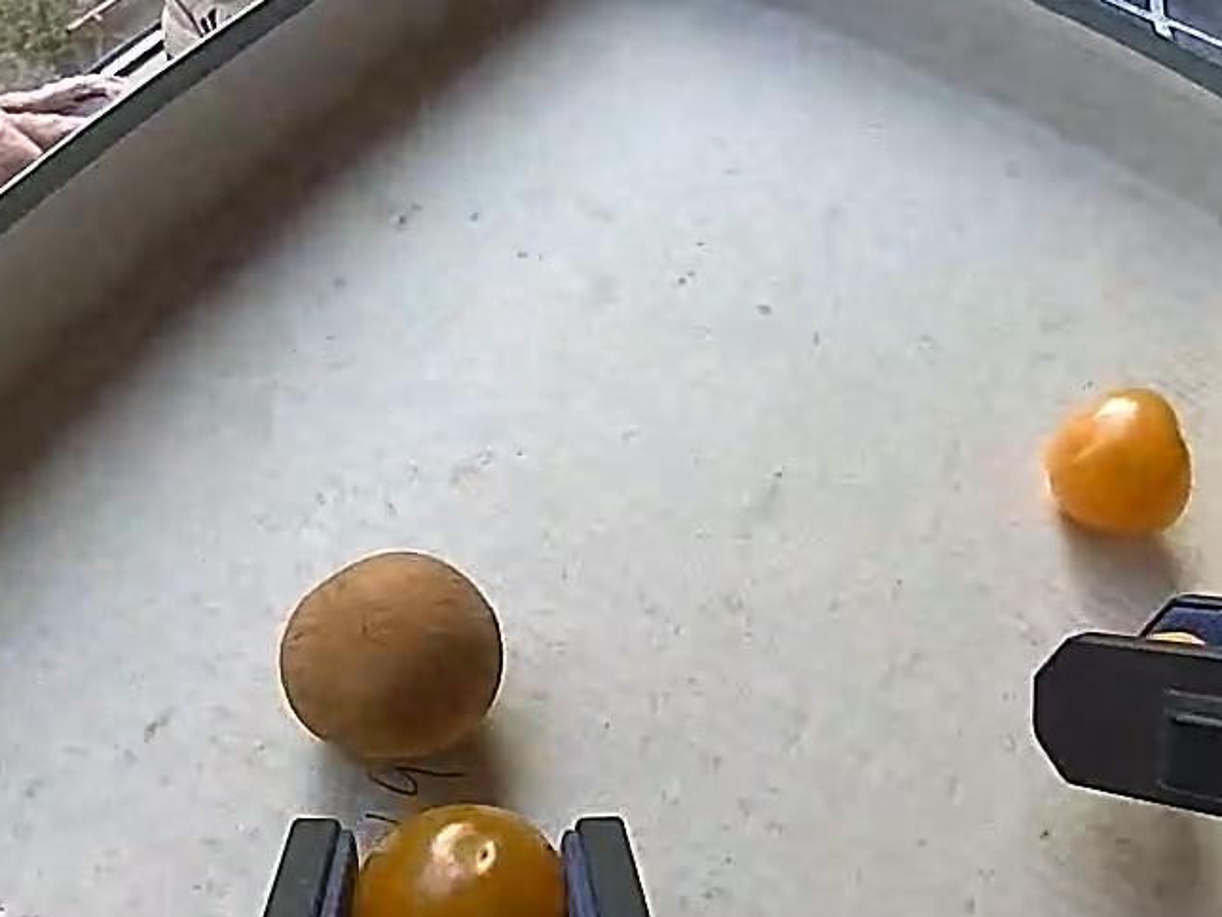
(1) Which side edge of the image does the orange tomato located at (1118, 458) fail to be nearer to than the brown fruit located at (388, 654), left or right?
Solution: Left.
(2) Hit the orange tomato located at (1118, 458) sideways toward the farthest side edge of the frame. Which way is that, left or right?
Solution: Left.
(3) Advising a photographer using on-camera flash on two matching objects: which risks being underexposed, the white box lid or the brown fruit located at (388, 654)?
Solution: The white box lid.
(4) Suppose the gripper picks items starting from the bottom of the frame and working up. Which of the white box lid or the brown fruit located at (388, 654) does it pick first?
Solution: The brown fruit.
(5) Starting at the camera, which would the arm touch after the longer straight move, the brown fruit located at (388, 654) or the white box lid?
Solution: The white box lid.
